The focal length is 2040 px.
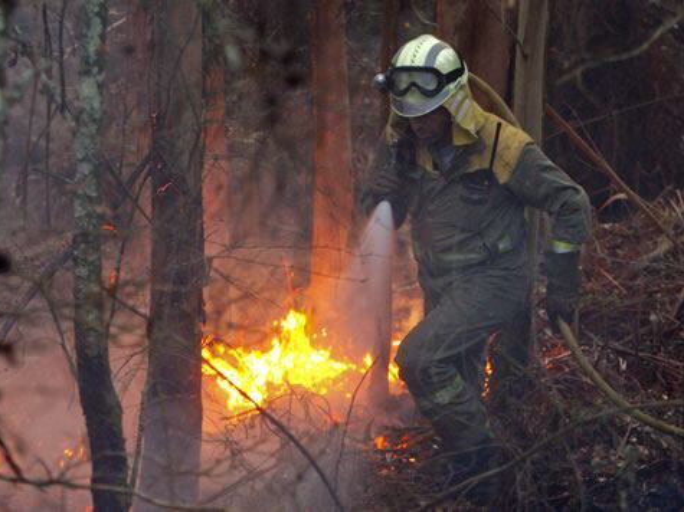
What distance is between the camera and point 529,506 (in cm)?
996

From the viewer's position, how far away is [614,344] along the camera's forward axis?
12.5 meters

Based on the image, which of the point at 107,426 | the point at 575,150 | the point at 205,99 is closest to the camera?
the point at 107,426

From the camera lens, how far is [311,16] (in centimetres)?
1778

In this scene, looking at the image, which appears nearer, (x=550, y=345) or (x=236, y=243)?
(x=236, y=243)

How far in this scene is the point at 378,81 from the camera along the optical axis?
10.8 m

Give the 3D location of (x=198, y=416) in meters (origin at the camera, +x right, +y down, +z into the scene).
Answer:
(-0.86, 0.96, 12.21)

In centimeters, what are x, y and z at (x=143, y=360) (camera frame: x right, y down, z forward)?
(-104, 55, 1074)

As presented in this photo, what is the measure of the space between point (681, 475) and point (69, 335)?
229 inches

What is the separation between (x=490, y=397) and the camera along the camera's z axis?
1214 centimetres

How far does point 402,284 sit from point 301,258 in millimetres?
1174

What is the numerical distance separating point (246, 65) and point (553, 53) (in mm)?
2977

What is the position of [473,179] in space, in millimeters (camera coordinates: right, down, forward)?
(701, -412, 10931)

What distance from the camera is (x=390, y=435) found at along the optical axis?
1280 centimetres

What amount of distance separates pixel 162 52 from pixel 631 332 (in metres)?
3.64

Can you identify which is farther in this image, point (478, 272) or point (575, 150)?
point (575, 150)

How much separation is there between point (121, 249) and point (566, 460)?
2.56 m

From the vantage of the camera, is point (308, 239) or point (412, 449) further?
point (308, 239)

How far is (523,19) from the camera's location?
11.9m

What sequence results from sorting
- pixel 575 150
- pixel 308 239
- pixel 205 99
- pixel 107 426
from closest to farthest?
1. pixel 107 426
2. pixel 205 99
3. pixel 575 150
4. pixel 308 239

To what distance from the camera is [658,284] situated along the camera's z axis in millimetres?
13458

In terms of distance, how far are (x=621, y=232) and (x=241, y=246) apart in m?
7.34

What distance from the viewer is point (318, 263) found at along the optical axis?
1786 cm
